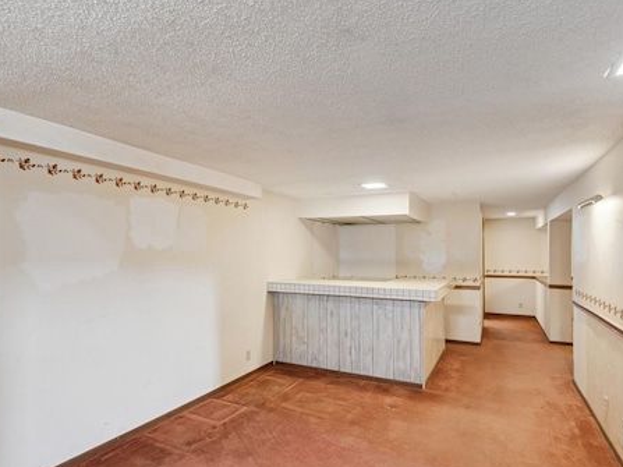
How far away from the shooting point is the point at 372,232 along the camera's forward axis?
585cm

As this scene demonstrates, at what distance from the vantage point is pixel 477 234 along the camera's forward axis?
516 cm

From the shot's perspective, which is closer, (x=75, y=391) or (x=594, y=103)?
(x=594, y=103)

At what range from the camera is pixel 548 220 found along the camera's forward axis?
16.9ft

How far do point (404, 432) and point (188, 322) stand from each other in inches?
81.9

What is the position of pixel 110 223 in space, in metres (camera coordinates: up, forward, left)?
(0.06, 2.58, 1.48)

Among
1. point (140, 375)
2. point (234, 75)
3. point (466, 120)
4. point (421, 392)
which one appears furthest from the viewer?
point (421, 392)

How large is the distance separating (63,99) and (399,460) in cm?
291

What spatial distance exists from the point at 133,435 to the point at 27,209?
1.80m

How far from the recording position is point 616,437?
2.21 meters

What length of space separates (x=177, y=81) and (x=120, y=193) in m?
1.41

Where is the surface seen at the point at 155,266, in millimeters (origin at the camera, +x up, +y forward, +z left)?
(-291, 2885, 1298)

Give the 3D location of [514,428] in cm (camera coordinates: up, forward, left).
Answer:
(-157, 262, -163)

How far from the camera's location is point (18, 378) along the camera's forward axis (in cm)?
203

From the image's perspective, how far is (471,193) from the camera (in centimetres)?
439

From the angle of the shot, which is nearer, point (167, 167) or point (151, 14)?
point (151, 14)

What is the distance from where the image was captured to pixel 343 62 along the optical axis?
4.68 feet

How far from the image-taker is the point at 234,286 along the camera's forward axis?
373cm

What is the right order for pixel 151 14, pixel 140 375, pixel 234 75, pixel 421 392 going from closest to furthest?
1. pixel 151 14
2. pixel 234 75
3. pixel 140 375
4. pixel 421 392

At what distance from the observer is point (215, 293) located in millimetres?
3473

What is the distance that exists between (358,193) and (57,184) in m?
3.07

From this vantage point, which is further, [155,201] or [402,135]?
[155,201]

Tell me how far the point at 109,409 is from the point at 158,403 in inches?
16.7
